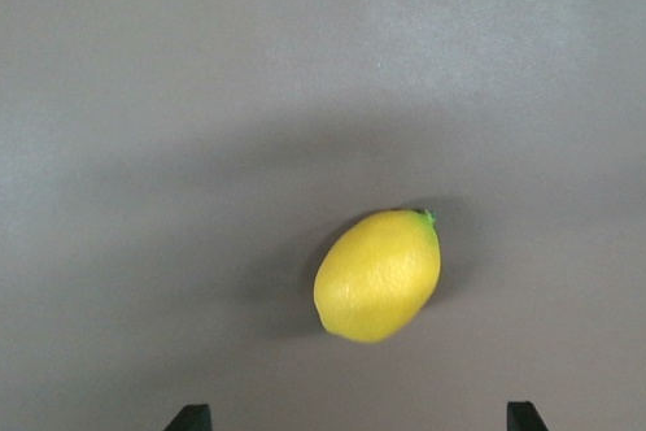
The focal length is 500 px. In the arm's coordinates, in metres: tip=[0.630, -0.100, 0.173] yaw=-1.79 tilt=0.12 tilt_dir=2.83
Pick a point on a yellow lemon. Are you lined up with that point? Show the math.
Yellow lemon: pixel (378, 275)
Where the gripper would land: (374, 284)
Offset right in the picture ≈ 0.002 m
Offset up in the picture ≈ 0.005 m
Picture right, in the arm's axes = (cos(yaw), sin(yaw)) = (cos(-1.79), sin(-1.79)) = (-0.217, -0.976)
Picture up, in the arm's axes = (-sin(yaw), cos(yaw)) = (0.976, -0.217)
Move = offset right × picture right + offset up × picture up = 0.002 × (-0.217, -0.976) + 0.005 × (0.976, -0.217) = (0.004, -0.003) m
New position = tip + move = (0.630, -0.100) + (0.004, -0.003) = (0.634, -0.103) m
Distance to move = √(0.004² + (-0.003)²) = 0.005 m
Lined up (within 0.02 m)? 0.005 < 0.02, so yes
